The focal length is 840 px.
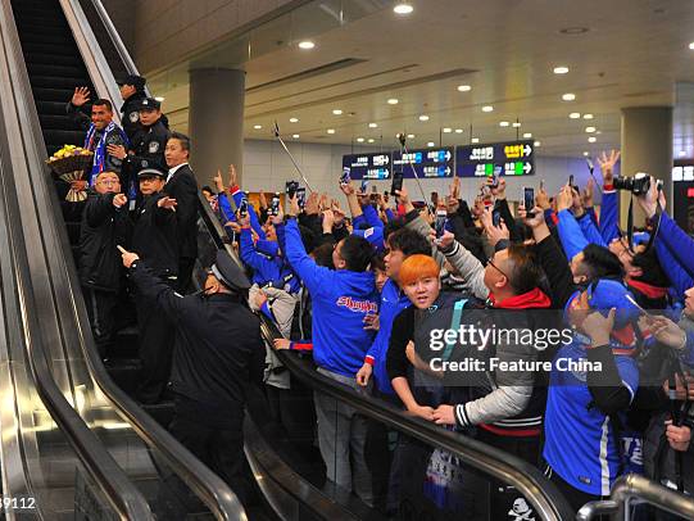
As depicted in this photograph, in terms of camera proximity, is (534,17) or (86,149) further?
(534,17)

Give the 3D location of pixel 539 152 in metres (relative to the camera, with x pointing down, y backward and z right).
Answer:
(-3.55, -27.60, 6.31)

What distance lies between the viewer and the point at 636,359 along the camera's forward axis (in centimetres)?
342

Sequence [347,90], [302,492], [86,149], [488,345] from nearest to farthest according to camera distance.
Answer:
[488,345] < [302,492] < [86,149] < [347,90]

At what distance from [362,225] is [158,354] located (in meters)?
1.92

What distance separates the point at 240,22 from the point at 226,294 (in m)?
7.54

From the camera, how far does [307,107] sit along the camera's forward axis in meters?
18.6

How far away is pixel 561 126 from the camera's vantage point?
2061 cm

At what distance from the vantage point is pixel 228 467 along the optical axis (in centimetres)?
439

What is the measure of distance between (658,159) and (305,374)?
1285cm

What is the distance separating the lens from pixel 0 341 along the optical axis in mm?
4746

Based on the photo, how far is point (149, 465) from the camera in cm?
350

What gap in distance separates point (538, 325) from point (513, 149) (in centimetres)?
1593

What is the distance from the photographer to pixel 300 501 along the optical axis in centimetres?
499

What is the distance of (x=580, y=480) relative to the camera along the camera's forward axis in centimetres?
348

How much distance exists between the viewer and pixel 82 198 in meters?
6.12

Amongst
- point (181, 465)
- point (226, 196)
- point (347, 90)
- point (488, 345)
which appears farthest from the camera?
point (347, 90)

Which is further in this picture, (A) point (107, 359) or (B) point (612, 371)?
(A) point (107, 359)

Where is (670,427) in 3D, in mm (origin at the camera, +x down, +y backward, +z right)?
(624, -3141, 1206)

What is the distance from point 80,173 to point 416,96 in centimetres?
1106

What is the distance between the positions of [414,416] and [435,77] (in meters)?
10.9

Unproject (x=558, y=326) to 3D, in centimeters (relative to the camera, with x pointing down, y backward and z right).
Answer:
(29, -367, 92)

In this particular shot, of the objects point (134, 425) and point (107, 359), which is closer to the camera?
point (134, 425)
